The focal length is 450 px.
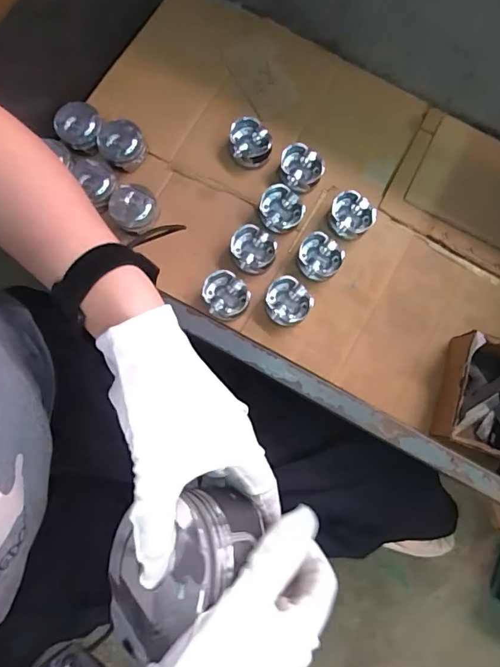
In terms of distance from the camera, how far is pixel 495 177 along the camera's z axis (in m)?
0.92

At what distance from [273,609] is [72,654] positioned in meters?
0.11

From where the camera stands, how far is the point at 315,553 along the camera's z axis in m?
0.28

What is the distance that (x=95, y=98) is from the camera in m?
0.91

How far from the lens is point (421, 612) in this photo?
3.272ft

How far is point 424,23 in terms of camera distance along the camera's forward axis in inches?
30.04

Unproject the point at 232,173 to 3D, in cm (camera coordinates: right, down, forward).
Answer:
(-3.2, -32.5, 89.7)

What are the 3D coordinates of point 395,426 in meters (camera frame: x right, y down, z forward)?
(0.123, 0.077, 0.377)

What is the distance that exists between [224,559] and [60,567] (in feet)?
0.64

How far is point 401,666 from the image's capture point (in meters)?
0.99

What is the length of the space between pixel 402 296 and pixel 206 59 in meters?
0.63

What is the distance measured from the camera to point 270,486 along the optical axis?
0.29m

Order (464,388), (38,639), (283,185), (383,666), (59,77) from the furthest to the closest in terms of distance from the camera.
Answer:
(59,77), (383,666), (283,185), (464,388), (38,639)

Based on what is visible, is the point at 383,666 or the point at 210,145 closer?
the point at 210,145

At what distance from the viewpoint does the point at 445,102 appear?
0.88 meters

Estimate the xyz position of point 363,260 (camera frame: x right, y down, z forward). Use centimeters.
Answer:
(22.3, -14.6, 86.4)

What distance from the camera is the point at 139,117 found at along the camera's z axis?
903mm

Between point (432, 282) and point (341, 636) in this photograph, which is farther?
point (341, 636)

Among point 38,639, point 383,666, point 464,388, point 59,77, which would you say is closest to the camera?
point 38,639

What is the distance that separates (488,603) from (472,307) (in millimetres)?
646

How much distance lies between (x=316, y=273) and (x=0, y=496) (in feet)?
2.15

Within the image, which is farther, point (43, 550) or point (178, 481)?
point (43, 550)

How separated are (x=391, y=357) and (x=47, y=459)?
0.64 m
